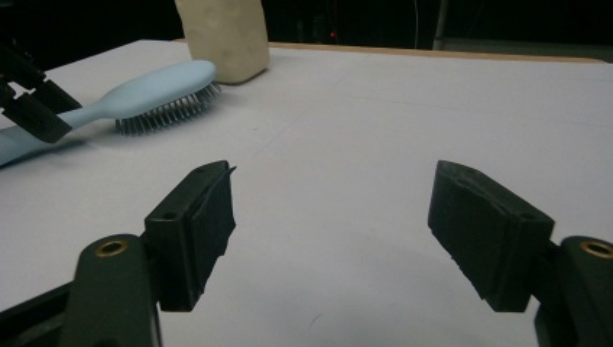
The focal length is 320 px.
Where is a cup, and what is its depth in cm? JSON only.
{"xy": [223, 33], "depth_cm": 34.8}
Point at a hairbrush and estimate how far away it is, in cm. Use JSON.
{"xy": [149, 90], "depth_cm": 28.9}
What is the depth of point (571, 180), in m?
0.197
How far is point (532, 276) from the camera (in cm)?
7.1
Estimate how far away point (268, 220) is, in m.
0.194
